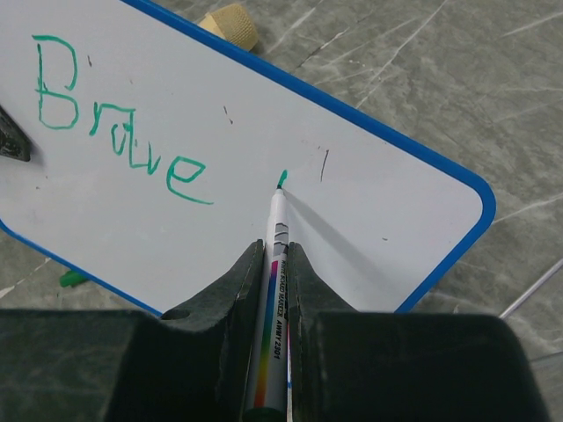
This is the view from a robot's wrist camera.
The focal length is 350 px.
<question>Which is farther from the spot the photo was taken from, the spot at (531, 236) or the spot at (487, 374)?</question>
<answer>spot at (531, 236)</answer>
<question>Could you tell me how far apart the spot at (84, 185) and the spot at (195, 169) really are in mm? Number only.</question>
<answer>86</answer>
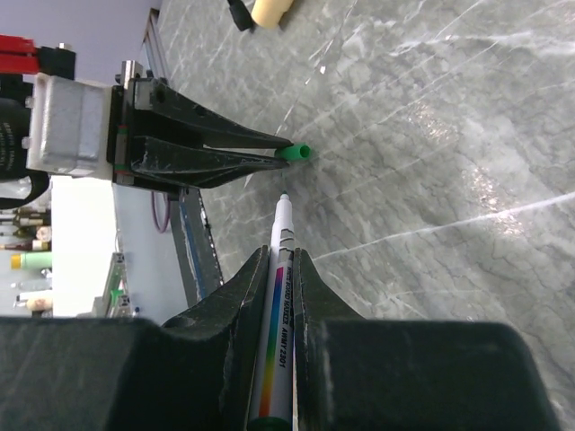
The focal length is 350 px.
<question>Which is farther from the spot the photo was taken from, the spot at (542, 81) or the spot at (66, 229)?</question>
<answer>spot at (66, 229)</answer>
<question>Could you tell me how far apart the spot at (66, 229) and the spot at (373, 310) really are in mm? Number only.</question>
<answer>2478</answer>
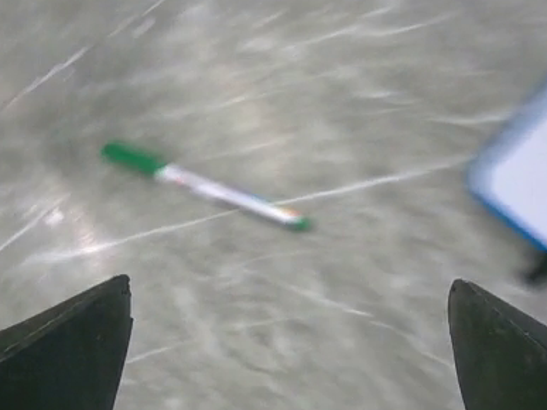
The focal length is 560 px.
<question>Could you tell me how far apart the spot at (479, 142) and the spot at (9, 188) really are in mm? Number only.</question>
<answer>317</answer>
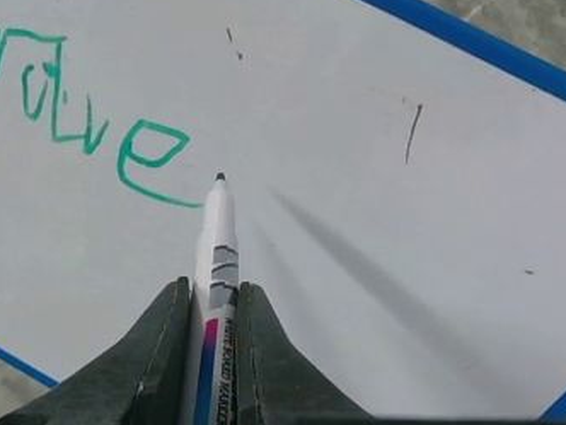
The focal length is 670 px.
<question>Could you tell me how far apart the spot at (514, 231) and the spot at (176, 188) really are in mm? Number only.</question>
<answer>107</answer>
